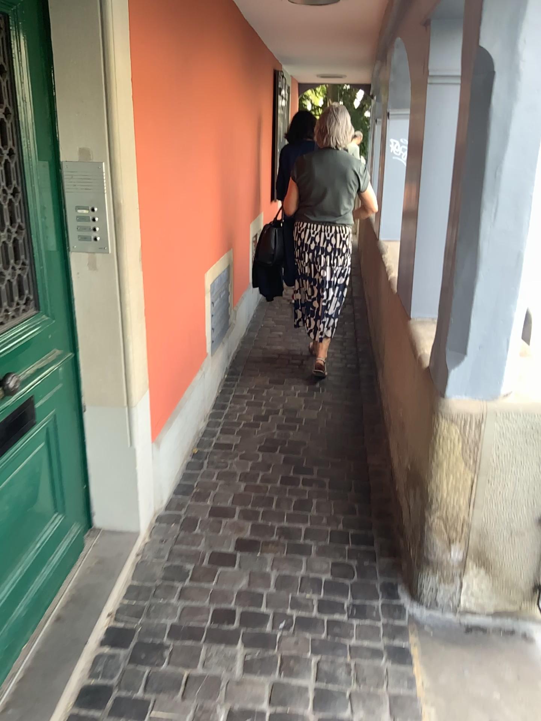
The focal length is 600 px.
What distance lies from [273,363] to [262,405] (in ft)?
2.10

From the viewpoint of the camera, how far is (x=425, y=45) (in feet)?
7.60

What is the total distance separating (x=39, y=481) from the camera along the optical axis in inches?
71.4

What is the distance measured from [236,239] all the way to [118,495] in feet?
8.66

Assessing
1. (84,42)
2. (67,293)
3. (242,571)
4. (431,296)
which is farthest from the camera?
(431,296)

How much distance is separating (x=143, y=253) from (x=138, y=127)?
1.38 feet

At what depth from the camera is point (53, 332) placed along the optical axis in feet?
6.20

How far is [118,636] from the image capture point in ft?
6.05

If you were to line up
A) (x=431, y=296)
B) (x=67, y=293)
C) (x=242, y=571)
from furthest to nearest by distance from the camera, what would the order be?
(x=431, y=296) > (x=242, y=571) > (x=67, y=293)

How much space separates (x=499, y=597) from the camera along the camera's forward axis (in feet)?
6.33

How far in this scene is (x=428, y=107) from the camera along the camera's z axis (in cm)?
245

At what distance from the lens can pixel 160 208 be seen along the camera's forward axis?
225 centimetres

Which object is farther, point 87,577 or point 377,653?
point 87,577

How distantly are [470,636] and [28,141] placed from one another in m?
2.03

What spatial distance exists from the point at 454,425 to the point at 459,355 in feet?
0.68

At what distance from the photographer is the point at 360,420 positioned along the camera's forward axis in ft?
11.0

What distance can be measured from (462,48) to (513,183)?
14.7 inches

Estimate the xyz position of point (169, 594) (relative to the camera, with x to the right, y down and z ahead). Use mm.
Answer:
(-337, 811, 2020)

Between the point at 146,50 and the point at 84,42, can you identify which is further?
the point at 146,50

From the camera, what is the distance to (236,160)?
14.1 feet

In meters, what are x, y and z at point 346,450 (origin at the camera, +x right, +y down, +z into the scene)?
(0.39, 0.49, 3.01)

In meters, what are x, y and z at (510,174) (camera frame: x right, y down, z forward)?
(0.62, -0.46, 1.56)
